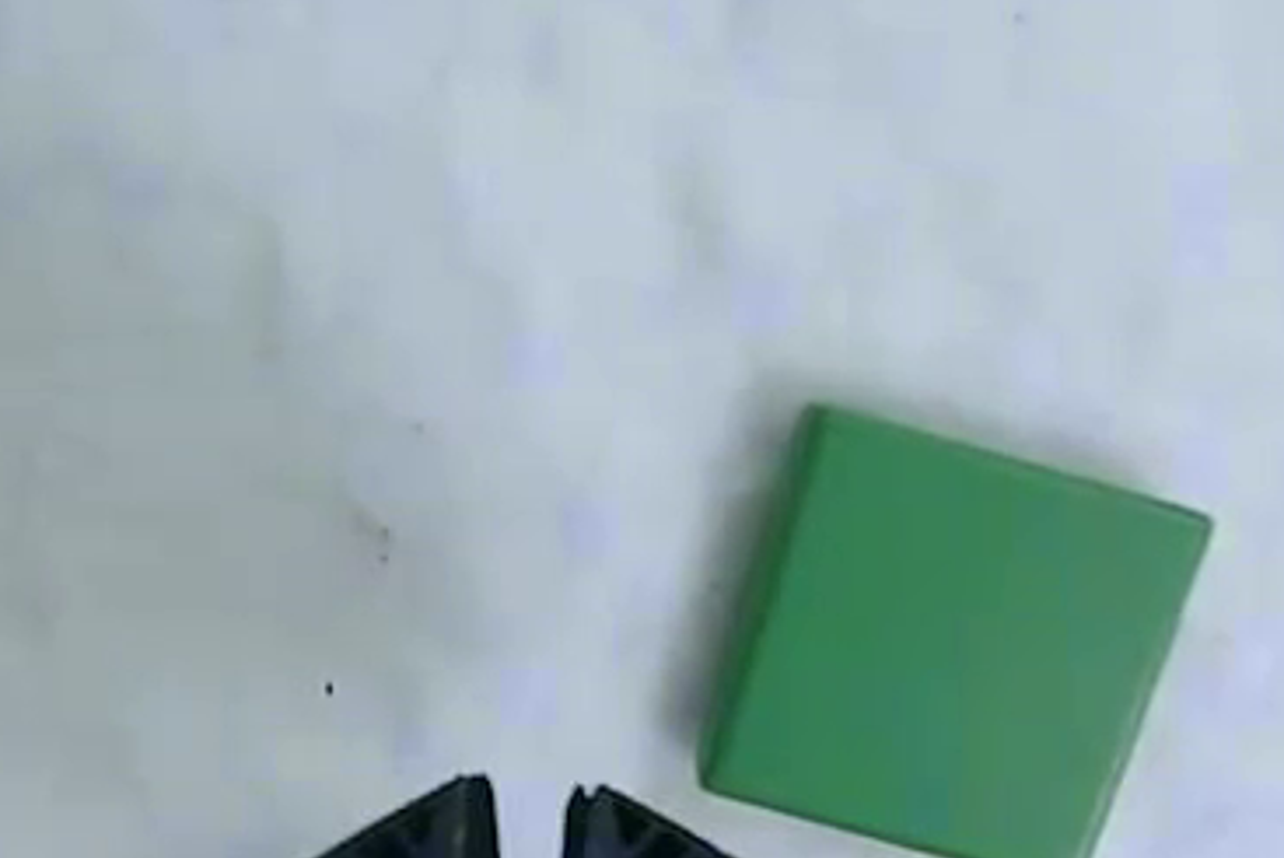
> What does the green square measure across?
About 3.7 cm across.
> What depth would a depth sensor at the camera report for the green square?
Approximately 13.8 cm.
